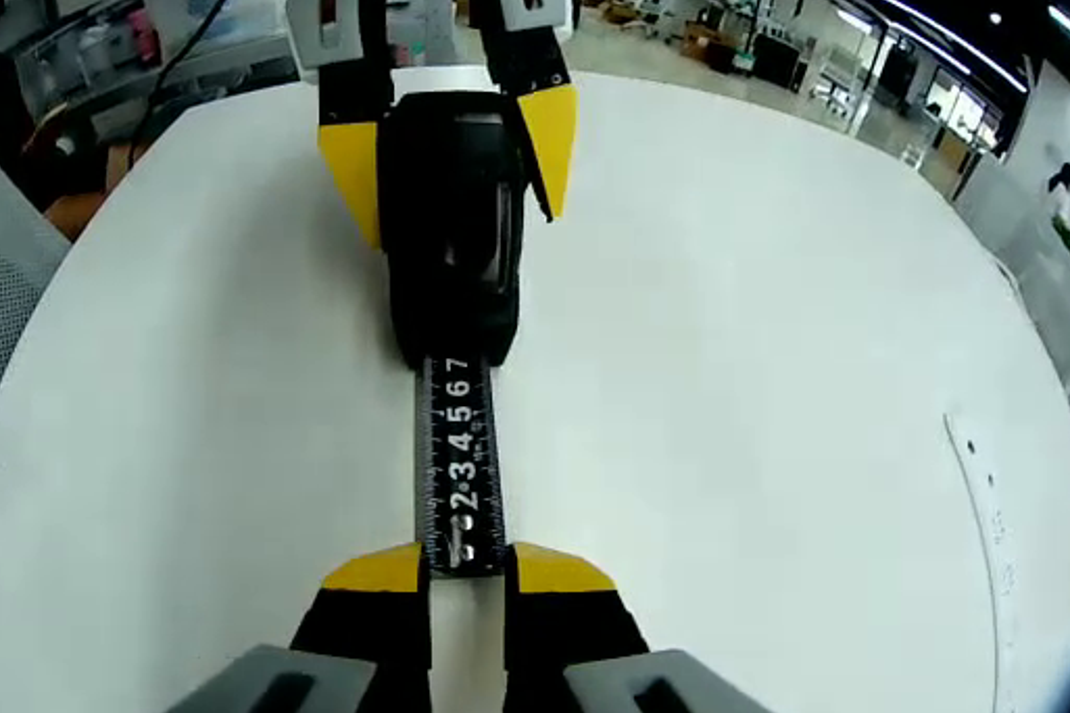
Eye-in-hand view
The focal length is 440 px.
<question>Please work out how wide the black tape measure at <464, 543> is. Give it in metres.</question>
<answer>I'd say 0.023 m.</answer>
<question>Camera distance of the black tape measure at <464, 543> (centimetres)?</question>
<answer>I'd say 11.6 cm.</answer>
